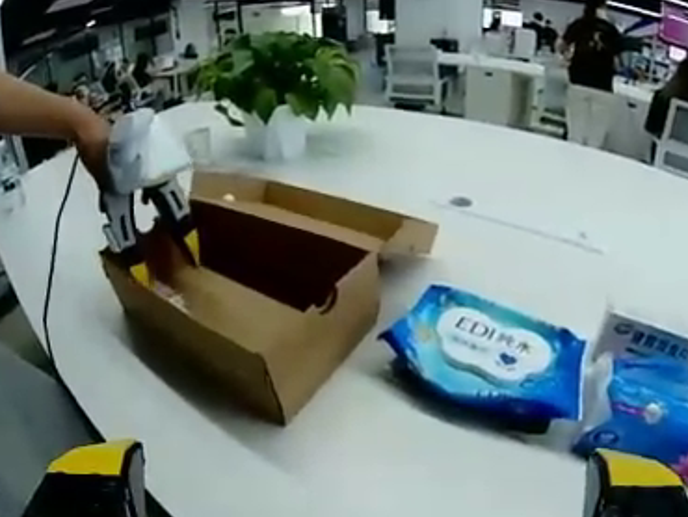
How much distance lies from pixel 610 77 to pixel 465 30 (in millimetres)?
3272

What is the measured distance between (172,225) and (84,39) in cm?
643.0

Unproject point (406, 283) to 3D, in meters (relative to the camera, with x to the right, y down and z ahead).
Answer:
(0.075, 0.030, 0.468)

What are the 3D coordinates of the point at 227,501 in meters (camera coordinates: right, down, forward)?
(-0.091, 0.185, 0.251)

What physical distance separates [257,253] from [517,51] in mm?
5560

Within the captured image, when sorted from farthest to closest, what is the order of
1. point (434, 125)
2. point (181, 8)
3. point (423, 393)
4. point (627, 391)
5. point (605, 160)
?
point (181, 8)
point (434, 125)
point (605, 160)
point (423, 393)
point (627, 391)

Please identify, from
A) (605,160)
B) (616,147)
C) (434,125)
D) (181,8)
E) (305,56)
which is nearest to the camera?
(305,56)

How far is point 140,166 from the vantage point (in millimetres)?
321

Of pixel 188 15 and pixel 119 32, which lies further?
pixel 188 15

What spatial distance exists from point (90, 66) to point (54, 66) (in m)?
0.60

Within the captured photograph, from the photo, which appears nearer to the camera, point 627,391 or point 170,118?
point 627,391

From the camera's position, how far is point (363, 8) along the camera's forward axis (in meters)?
5.24

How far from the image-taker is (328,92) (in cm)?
78.7

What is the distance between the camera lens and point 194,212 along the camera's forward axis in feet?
1.68

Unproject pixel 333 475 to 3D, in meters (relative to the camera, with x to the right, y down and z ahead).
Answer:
(-0.009, 0.166, 0.271)

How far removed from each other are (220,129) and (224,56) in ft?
1.64

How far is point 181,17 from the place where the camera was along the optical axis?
16.816ft

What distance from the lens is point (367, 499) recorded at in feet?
0.82

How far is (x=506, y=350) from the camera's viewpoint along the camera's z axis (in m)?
0.32

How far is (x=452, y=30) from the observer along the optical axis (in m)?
4.72

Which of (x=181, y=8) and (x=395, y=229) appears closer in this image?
(x=395, y=229)

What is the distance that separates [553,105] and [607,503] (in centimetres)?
329.9

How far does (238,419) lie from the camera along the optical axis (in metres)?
0.32
